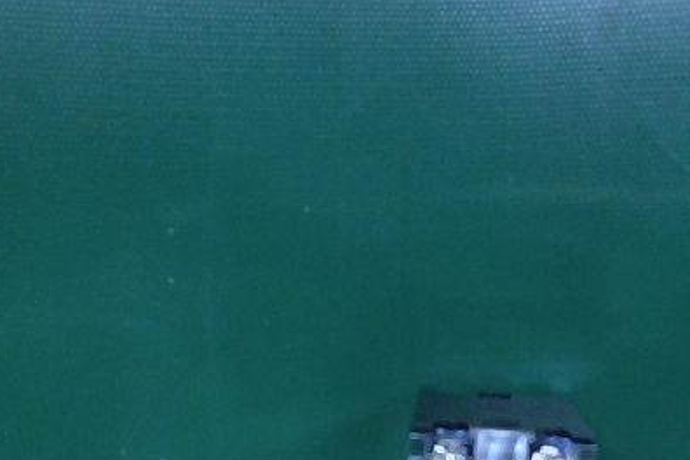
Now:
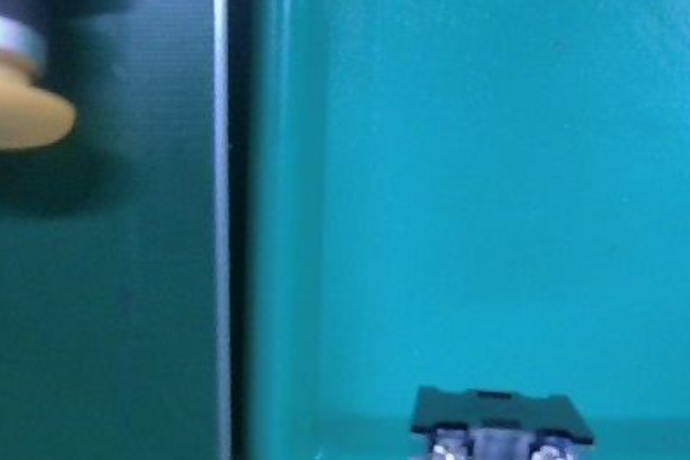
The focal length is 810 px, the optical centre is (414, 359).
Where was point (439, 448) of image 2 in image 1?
moved
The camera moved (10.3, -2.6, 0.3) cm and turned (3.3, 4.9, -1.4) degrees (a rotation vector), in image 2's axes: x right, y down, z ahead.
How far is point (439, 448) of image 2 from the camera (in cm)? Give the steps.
In image 1: it moved, so can't triangulate
Estimated depth ≈ 13.2 cm
